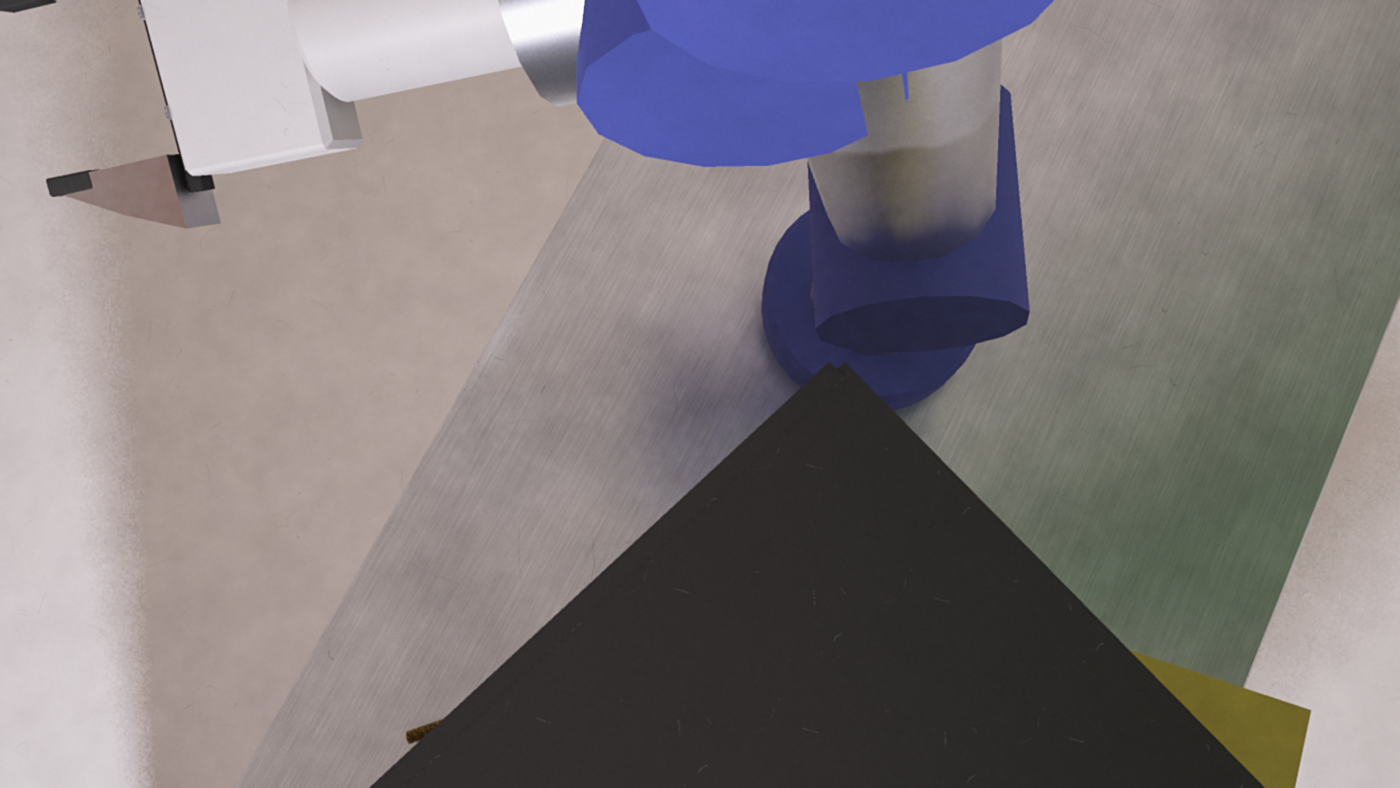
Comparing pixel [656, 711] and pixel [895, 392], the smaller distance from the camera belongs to pixel [656, 711].
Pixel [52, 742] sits 124.8 centimetres from the camera.
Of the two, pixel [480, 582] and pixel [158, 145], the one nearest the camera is pixel [480, 582].
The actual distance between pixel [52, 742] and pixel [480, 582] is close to 85.4 centimetres.
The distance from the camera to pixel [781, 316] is 68.1 centimetres.
